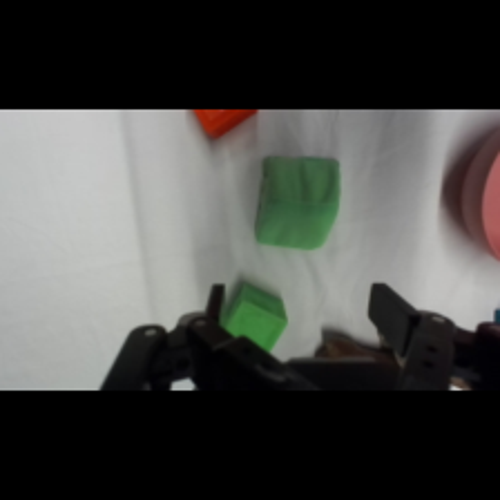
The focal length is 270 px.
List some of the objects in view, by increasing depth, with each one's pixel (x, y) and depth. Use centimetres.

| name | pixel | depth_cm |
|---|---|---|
| pink bowl | [481, 190] | 24.6 |
| bright green block | [300, 197] | 26.8 |
| bright green block | [257, 315] | 28.9 |
| brown object | [340, 347] | 31.8 |

